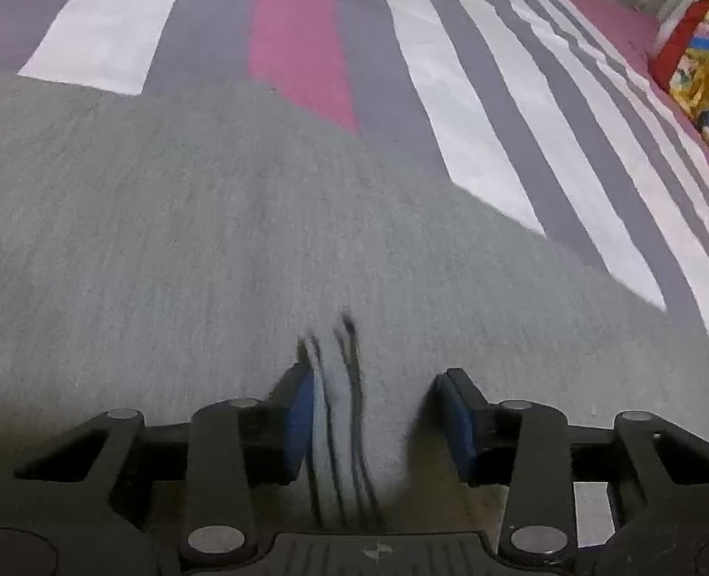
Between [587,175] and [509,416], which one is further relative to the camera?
[587,175]

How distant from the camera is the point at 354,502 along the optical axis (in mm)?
132

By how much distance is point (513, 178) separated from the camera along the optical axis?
0.932ft

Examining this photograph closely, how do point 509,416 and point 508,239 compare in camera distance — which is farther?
point 508,239

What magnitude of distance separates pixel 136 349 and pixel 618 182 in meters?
0.35

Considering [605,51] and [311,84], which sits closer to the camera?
[311,84]

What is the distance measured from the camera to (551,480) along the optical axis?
0.255 feet

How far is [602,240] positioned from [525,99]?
137mm

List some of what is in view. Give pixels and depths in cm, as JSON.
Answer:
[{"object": "grey knit pants", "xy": [99, 240], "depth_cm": 14.2}]

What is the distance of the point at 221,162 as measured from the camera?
181mm

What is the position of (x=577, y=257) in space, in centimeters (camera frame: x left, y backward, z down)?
(-11.3, -26.5, -1.5)

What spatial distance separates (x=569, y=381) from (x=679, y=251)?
8.83 inches

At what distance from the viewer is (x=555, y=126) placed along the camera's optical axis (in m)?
0.37

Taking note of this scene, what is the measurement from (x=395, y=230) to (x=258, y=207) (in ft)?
0.17

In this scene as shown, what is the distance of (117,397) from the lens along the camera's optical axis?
0.12 meters

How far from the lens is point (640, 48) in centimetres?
84.7

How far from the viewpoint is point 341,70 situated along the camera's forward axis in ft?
0.90

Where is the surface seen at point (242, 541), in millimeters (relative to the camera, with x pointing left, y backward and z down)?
(14, -65, 33)
